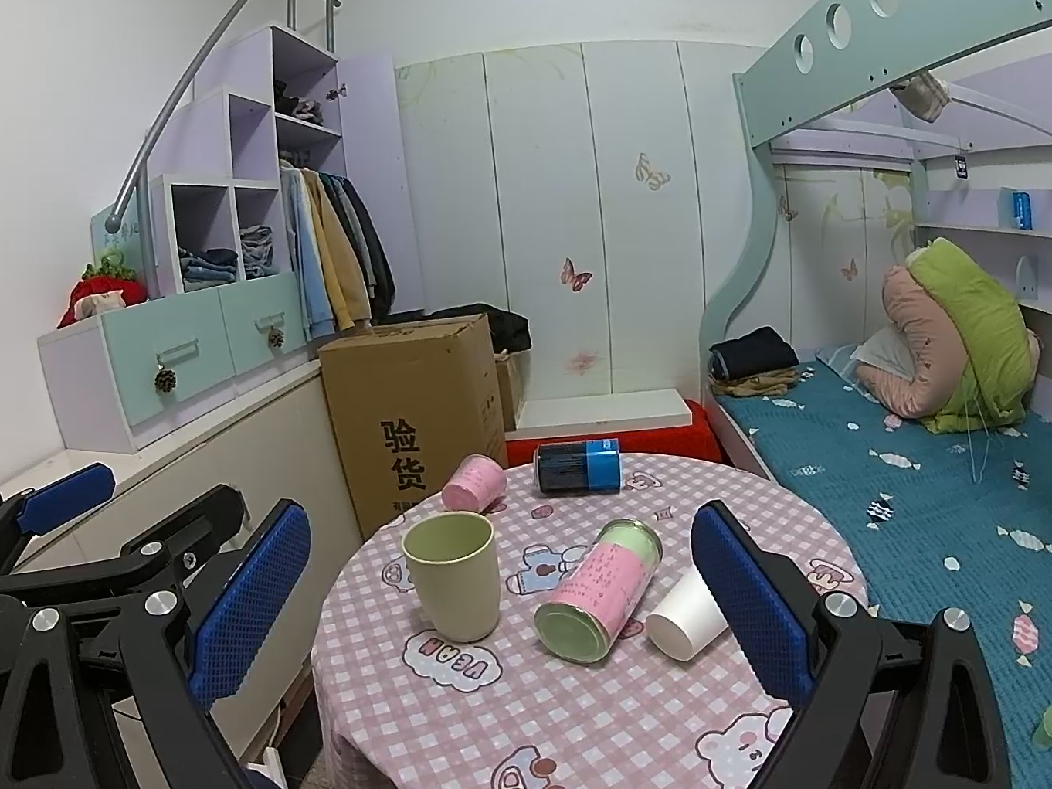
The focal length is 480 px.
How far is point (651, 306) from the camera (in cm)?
180.1
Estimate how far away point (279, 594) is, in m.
0.088
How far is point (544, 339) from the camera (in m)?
1.901
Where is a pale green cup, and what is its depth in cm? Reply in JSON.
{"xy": [460, 575], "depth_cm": 34.7}
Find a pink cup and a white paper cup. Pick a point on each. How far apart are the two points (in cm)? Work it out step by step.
Pink cup: at (478, 481), depth: about 58.5 cm
White paper cup: at (688, 620), depth: about 30.1 cm
Offset across the image: about 17.3 cm
Depth offset = 58.5 - 30.1 = 28.4 cm
Straight-line distance = sqrt(offset across the image^2 + depth offset^2) = sqrt(17.3^2 + 28.4^2) = 33.3 cm
